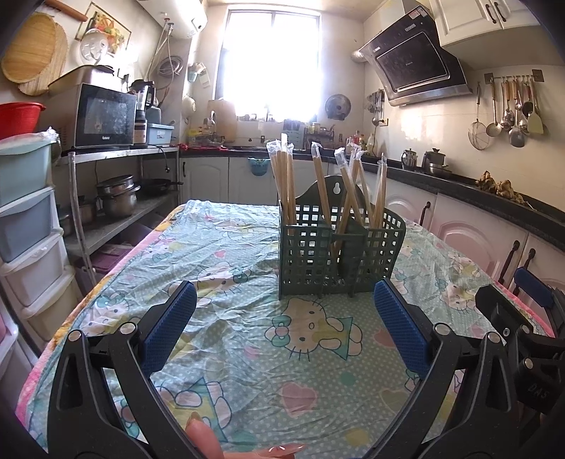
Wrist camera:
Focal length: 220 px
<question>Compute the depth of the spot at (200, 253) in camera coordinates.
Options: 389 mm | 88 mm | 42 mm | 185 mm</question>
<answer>389 mm</answer>
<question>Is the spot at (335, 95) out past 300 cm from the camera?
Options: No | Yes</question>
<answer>No</answer>
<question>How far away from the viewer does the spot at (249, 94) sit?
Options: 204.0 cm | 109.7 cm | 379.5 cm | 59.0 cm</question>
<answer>204.0 cm</answer>
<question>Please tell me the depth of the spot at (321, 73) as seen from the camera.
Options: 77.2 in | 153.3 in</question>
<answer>77.2 in</answer>
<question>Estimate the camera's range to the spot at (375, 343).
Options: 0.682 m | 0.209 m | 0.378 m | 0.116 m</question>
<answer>0.209 m</answer>
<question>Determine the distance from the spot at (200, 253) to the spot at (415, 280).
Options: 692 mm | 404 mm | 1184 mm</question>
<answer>404 mm</answer>
